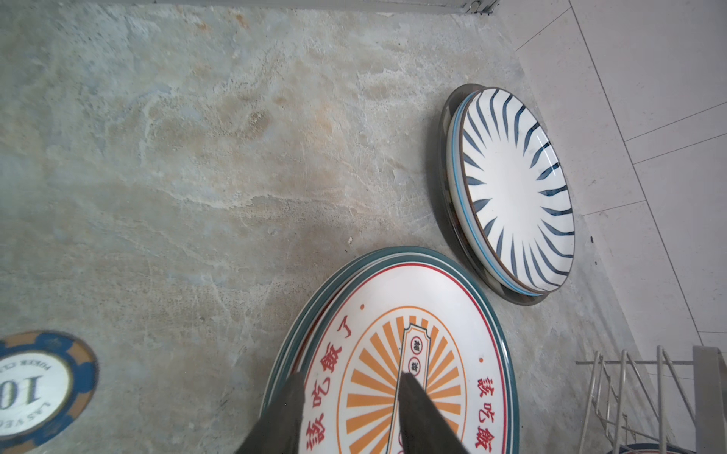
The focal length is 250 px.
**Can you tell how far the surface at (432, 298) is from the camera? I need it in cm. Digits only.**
18.6

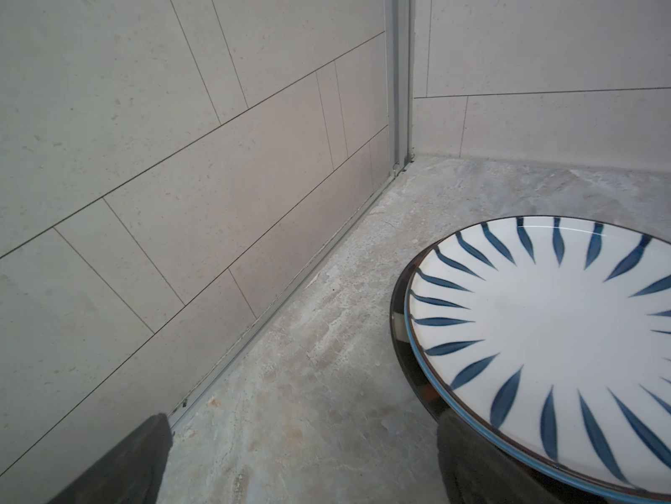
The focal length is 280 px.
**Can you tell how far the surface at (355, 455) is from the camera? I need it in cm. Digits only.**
19.4

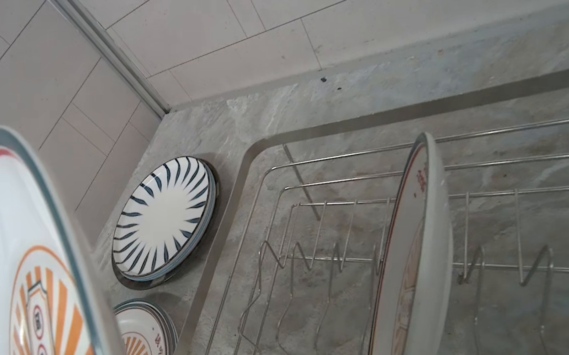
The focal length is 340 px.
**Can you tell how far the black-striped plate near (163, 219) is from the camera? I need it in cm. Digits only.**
49.8

